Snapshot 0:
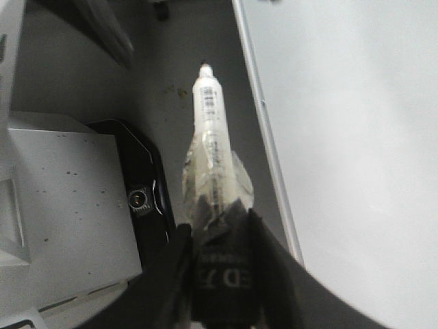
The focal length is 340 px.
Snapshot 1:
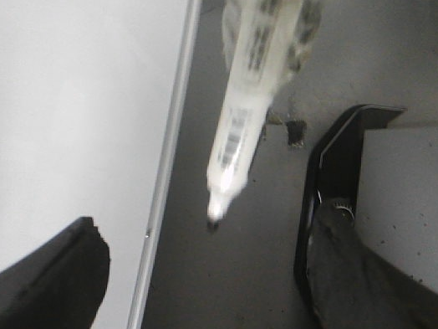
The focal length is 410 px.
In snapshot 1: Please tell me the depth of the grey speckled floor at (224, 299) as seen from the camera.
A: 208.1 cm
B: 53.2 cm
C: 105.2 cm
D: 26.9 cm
C: 105.2 cm
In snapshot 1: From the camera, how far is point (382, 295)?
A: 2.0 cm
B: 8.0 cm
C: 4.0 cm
B: 8.0 cm
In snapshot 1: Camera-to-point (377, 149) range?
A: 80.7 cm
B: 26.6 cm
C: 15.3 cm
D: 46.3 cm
A: 80.7 cm
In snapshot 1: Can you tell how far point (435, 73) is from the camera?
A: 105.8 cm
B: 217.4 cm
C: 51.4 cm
A: 105.8 cm
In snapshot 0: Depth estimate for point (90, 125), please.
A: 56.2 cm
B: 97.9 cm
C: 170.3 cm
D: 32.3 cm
B: 97.9 cm
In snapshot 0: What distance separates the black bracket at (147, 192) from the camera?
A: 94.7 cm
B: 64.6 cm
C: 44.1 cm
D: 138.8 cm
A: 94.7 cm
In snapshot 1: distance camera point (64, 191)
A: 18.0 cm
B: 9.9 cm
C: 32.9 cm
C: 32.9 cm
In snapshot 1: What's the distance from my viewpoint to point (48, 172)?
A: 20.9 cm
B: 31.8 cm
B: 31.8 cm
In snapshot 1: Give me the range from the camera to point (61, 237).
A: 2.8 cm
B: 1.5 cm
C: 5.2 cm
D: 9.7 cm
D: 9.7 cm
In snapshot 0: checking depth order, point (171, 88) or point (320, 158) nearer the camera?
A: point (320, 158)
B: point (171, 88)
A: point (320, 158)
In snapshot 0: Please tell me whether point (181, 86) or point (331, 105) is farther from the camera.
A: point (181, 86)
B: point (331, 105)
A: point (181, 86)
